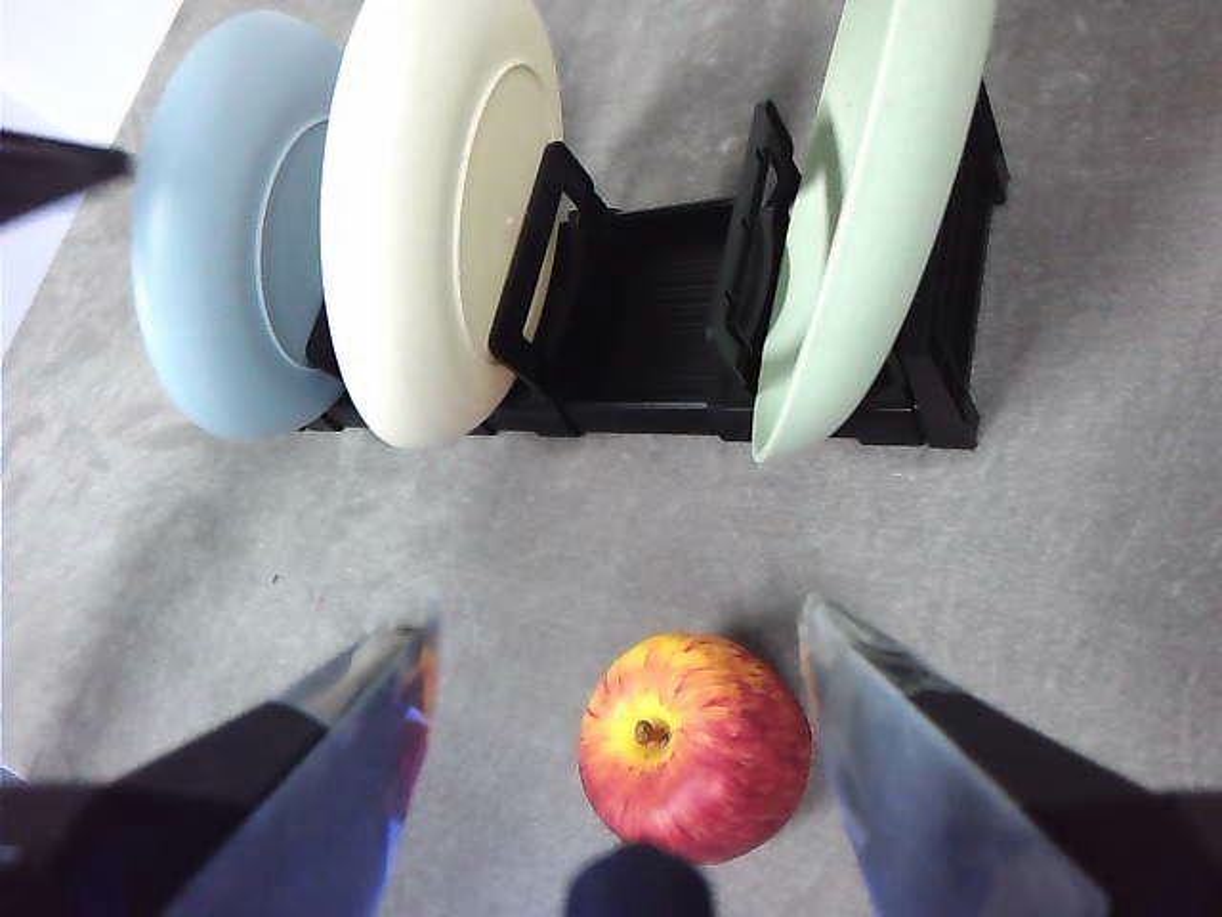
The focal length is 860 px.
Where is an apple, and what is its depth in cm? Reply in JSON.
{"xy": [697, 744], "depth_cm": 25.7}
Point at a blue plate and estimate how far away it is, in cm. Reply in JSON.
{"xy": [226, 276], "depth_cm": 35.0}
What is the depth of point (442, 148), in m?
0.281
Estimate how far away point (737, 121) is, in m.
0.437
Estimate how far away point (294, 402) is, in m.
0.406
